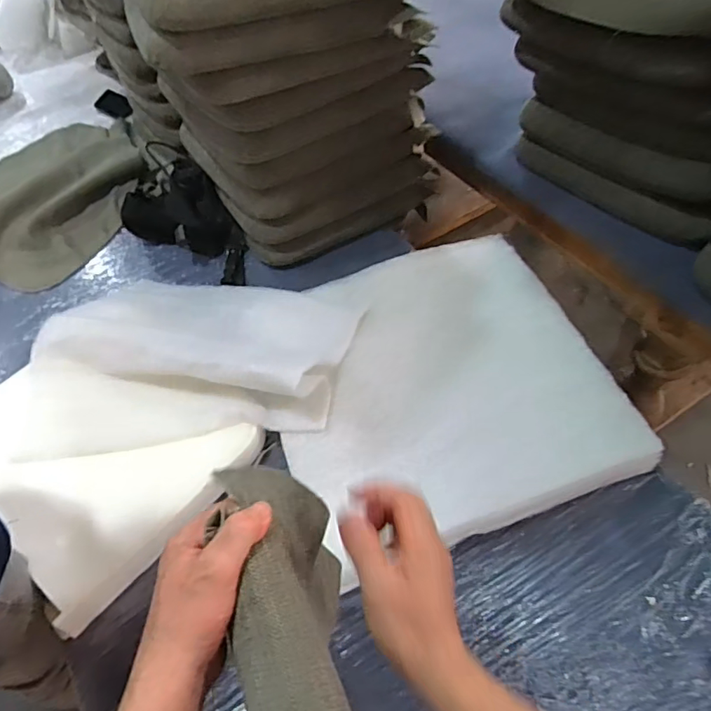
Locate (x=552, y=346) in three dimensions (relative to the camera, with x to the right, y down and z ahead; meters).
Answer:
(0.328, -0.016, 0.859)

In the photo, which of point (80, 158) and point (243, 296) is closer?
point (243, 296)

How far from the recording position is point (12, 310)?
1.17m

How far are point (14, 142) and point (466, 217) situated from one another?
1.62m

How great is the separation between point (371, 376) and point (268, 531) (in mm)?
521

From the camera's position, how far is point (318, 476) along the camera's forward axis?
81.2 cm

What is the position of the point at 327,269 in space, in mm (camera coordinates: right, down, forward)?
(-61, -190, 1146)

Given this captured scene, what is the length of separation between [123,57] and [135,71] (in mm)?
58

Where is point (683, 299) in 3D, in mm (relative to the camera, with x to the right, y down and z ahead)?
(589, -101, 930)

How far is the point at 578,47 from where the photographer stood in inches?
33.70

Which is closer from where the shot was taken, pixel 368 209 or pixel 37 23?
pixel 368 209

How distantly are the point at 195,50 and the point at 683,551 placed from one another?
1030 millimetres

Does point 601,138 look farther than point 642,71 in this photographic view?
Yes

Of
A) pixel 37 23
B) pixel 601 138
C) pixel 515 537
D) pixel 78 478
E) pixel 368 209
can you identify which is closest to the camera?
pixel 515 537

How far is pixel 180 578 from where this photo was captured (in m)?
0.35

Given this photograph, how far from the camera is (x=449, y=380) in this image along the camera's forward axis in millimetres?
880

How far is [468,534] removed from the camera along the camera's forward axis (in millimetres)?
747

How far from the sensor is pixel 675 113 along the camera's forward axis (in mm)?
871

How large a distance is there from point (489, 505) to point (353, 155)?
2.453ft

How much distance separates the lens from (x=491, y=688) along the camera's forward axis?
1.189ft

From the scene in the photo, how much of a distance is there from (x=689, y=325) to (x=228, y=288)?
883mm

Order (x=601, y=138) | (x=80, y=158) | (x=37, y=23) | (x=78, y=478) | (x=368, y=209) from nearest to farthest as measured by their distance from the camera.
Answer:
(x=78, y=478)
(x=601, y=138)
(x=368, y=209)
(x=80, y=158)
(x=37, y=23)

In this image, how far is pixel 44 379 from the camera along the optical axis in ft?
3.07
